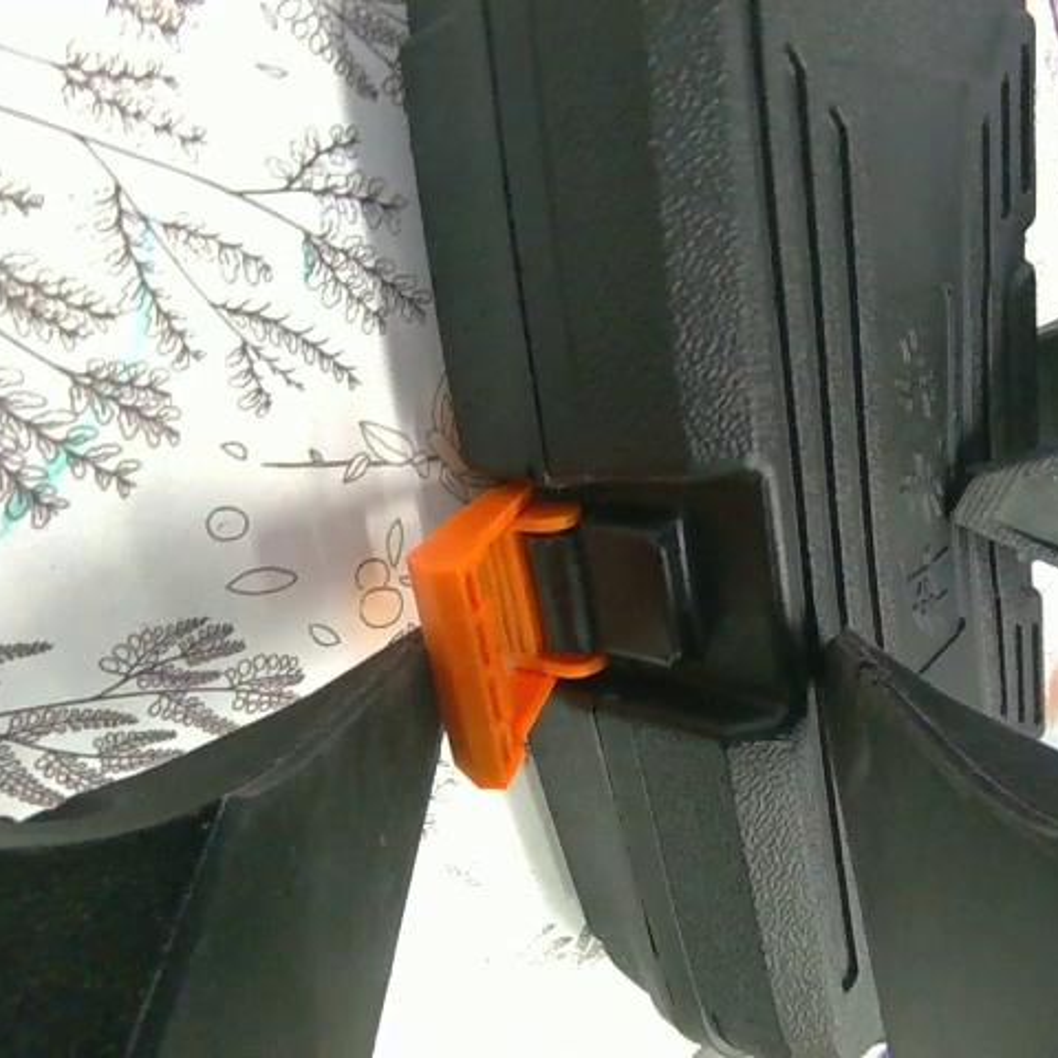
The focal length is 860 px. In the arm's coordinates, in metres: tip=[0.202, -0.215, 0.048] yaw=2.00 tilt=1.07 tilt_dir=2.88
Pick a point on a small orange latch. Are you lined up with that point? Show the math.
Small orange latch: pixel (474, 583)
Spot straight below the gripper: (631, 647)
Error right in the image ≈ -0.028 m
Error up in the image ≈ 0.015 m
Image right, in the arm's axes = (cos(yaw), sin(yaw)) = (cos(2.00), sin(2.00)) = (-0.416, 0.909)
Image up, in the arm's axes = (-sin(yaw), cos(yaw)) = (-0.909, -0.416)
Move = error right * image right + error up * image up = -0.028 * (-0.416, 0.909) + 0.015 * (-0.909, -0.416) = (-0.002, -0.032) m
New position = tip + move = (0.202, -0.215) + (-0.002, -0.032) = (0.200, -0.247) m
Length of the move = sqrt((-0.002)^2 + (-0.032)^2) = 0.032 m
Lined up (within 0.02 m)? 0.032 >= 0.02, so no
